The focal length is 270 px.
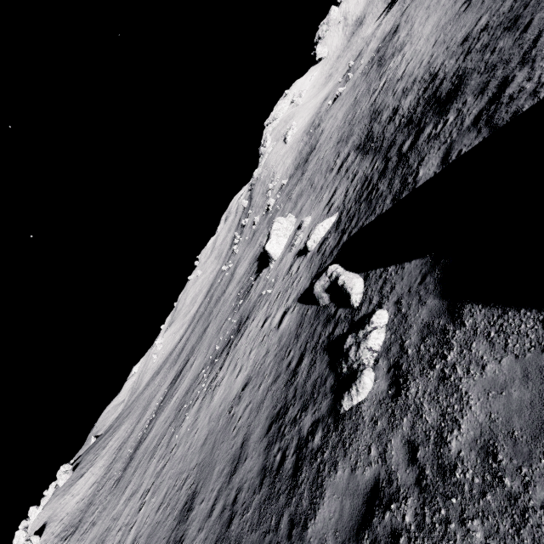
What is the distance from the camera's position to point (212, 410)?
1884 centimetres

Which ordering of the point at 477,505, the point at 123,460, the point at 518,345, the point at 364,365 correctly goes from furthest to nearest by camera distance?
the point at 123,460 > the point at 364,365 > the point at 518,345 > the point at 477,505

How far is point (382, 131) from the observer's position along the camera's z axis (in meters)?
20.2

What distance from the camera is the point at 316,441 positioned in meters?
7.73

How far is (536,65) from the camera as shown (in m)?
7.93

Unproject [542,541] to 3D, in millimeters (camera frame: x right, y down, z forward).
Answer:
(3114, 3104, 3129)

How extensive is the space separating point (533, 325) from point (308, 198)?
30.6m

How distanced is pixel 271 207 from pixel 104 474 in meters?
59.7

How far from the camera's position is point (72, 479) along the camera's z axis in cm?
5991

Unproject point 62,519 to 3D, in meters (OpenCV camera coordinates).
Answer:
(-35.60, 42.10, 46.22)

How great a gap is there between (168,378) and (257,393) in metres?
44.9

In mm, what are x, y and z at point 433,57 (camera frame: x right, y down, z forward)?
(11432, -15152, 19203)

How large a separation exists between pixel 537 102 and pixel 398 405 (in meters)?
8.42

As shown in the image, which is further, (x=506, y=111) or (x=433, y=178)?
(x=433, y=178)

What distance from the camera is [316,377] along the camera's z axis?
9.62m

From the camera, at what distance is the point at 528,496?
3.42m

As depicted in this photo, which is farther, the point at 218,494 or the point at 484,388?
the point at 218,494

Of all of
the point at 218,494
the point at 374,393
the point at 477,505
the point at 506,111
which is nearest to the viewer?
the point at 477,505

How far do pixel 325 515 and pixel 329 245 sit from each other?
13.0m

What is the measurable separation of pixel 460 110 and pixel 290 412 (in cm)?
1350

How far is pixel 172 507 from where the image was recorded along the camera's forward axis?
15.3 m

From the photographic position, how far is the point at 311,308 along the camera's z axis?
45.0 feet

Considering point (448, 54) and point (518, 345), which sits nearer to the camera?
point (518, 345)
